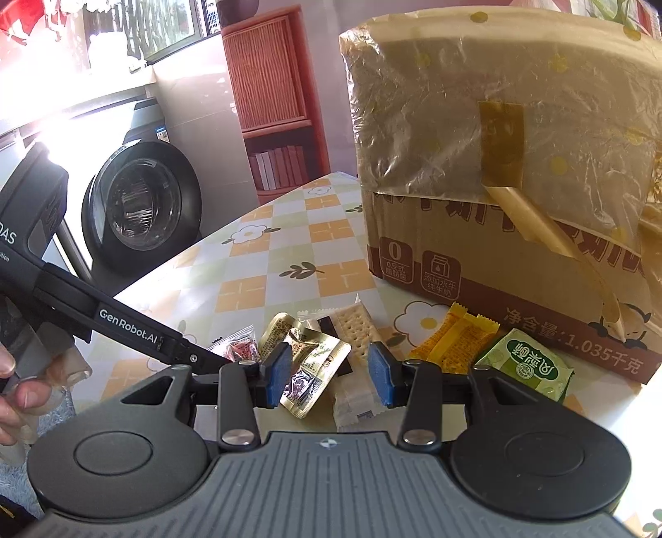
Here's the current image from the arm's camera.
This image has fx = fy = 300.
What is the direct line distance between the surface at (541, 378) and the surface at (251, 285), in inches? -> approx. 11.8 in
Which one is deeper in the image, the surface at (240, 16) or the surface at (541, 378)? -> the surface at (240, 16)
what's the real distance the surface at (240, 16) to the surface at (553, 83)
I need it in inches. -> approx. 28.9 in
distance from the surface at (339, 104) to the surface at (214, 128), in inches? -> approx. 26.0 in
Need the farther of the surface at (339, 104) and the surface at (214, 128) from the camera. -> the surface at (214, 128)
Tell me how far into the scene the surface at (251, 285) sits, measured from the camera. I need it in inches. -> approx. 13.6 in
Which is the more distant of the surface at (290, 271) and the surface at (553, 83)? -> the surface at (290, 271)
